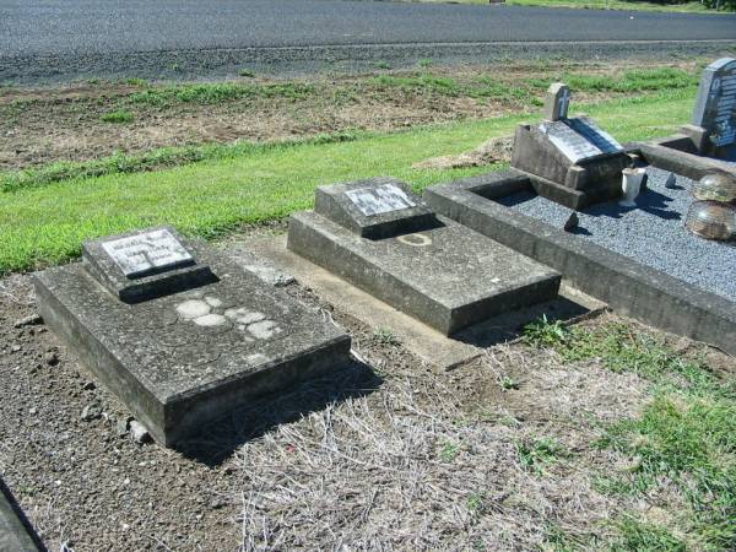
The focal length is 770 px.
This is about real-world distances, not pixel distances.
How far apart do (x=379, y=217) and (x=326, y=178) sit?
3.16 metres

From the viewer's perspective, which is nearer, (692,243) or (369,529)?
(369,529)

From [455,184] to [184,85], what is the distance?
28.4 ft

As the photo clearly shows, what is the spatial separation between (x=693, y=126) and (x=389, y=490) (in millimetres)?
9472

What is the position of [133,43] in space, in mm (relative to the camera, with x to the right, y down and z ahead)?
(-6195, -6130, 20422)

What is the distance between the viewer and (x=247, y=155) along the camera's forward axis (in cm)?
1110

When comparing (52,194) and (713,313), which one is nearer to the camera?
(713,313)

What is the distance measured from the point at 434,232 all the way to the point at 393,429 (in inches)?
109

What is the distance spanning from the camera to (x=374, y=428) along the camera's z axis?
459 cm

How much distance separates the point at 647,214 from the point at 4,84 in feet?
38.9

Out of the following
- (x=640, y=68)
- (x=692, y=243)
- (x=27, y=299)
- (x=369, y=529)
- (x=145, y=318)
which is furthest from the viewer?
(x=640, y=68)

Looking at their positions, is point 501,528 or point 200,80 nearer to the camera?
point 501,528

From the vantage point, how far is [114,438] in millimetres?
4430

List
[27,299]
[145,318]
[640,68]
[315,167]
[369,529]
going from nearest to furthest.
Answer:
[369,529] → [145,318] → [27,299] → [315,167] → [640,68]

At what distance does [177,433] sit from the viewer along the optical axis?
435 cm

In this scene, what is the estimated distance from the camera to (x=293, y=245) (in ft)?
23.4

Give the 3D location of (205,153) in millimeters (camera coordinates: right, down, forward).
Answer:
(-2279, -1712, 10859)

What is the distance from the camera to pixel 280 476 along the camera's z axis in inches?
163

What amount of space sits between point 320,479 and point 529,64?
19518 mm

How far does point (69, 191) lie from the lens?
29.3 ft

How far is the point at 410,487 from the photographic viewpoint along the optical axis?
4109mm

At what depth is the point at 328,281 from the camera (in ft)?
21.5

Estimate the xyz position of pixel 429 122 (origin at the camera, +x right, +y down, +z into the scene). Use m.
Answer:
(1.13, -2.82, 14.19)
